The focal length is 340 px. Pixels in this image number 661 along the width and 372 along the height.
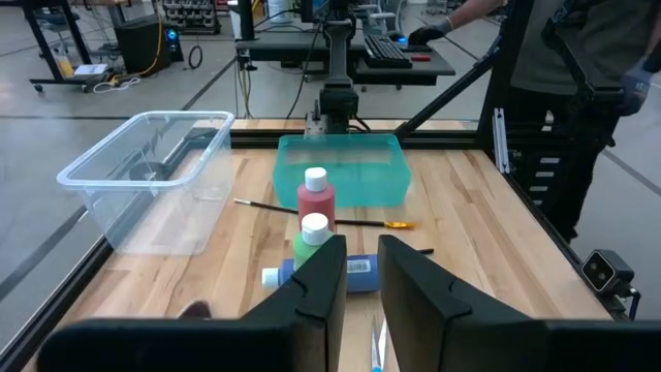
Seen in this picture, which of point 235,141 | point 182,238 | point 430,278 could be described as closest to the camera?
point 430,278

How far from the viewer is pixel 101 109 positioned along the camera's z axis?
329.9cm

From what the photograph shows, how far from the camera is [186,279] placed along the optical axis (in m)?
0.49

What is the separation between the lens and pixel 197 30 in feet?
17.89

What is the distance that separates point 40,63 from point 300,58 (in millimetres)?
5217

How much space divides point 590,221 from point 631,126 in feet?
5.64

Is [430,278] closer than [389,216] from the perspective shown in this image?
Yes

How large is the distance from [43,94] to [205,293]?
452.2 cm

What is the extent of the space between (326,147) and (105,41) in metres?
5.35

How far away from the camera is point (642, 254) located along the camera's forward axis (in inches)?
64.07

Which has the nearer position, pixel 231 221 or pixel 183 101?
pixel 231 221

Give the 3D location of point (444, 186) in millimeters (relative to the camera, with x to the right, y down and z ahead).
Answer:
(230, -6, 690)

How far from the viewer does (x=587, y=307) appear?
0.45m

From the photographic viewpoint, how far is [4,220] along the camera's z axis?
1920 millimetres

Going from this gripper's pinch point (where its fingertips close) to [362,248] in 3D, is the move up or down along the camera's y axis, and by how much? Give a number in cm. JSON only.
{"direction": "down", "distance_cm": 7.6}

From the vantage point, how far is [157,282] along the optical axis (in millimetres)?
483

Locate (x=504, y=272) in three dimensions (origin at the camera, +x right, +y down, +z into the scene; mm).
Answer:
(257, 124, 500)

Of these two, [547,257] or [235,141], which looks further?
[235,141]

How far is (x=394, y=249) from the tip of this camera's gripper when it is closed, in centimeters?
1.8

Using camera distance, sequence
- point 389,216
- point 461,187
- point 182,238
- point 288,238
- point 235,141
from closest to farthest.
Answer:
point 182,238 → point 288,238 → point 389,216 → point 461,187 → point 235,141

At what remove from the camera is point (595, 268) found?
46.6cm

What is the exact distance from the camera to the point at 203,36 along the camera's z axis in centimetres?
560.9

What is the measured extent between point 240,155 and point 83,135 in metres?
2.81

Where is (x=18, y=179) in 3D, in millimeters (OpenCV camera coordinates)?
(-2163, -71, 2272)

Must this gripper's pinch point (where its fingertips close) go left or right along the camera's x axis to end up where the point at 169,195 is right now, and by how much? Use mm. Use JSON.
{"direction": "left", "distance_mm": 233}

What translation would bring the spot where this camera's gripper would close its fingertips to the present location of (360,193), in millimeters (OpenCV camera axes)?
(41, -11, 507)

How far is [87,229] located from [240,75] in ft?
4.35
